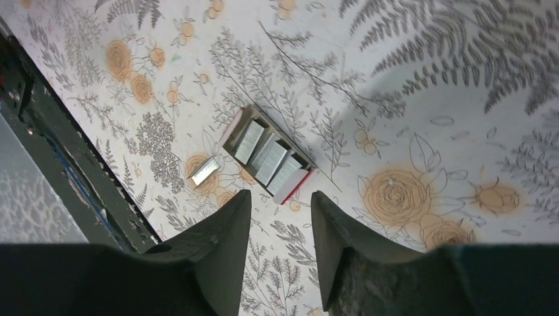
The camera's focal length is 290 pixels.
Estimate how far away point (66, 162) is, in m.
0.374
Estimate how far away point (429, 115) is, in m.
0.172
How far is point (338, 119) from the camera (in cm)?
19.8
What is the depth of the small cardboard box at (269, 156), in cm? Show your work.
True size ≈ 7.4 cm
Edges: (233, 119), (298, 186)
Size in the image = √((298 - 233)² + (186 - 119)²) = 93 px
Distance = focal length × true size / size in the image = 290 × 7.4 / 93 = 23.1 cm
